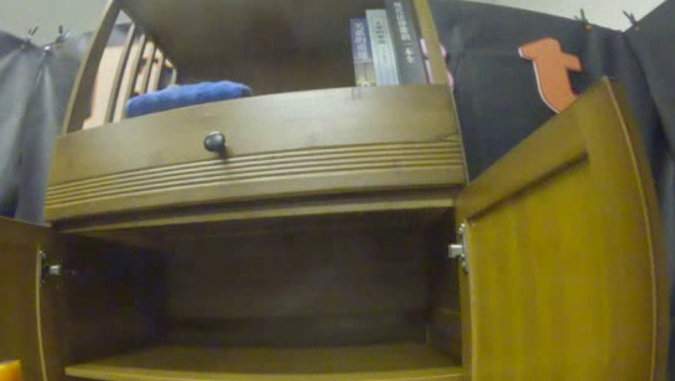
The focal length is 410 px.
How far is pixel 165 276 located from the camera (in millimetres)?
801

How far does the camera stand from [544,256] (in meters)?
0.242

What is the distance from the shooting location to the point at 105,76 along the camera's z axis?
0.894 meters

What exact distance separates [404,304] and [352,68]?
0.660 m

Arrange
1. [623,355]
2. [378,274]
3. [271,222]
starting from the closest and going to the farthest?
[623,355]
[271,222]
[378,274]

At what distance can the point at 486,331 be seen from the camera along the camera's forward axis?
34.1cm

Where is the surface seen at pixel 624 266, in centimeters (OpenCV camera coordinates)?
(14.1, 3.5, 15.5)

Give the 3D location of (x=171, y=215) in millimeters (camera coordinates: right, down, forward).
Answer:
(-205, 29, 462)

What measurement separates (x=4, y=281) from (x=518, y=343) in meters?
0.580

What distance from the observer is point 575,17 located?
3.490ft

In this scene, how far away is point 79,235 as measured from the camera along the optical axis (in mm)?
536

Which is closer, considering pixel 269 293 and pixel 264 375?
pixel 264 375

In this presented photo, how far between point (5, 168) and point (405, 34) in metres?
0.966

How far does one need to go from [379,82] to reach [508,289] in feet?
1.454

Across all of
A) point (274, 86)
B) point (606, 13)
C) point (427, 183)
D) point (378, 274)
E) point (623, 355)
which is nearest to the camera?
point (623, 355)

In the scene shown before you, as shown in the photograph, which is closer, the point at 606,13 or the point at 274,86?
the point at 274,86

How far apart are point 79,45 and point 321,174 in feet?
3.720

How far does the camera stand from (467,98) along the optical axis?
946 mm

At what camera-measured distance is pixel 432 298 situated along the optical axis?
0.645 m

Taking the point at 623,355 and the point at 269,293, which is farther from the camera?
the point at 269,293

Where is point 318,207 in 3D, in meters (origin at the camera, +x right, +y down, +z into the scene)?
(-0.021, 0.022, 0.453)

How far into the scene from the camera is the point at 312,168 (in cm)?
45.3

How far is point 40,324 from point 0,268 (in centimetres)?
10.9
